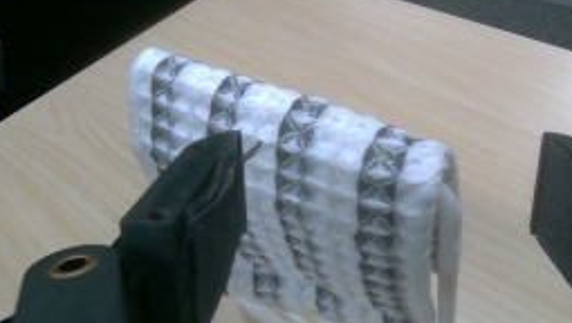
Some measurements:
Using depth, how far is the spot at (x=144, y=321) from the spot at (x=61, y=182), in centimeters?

43.4 cm

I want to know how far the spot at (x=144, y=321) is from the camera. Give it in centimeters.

7.3 cm

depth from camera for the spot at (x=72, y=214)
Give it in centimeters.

43.8 cm

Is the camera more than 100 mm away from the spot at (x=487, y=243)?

Yes

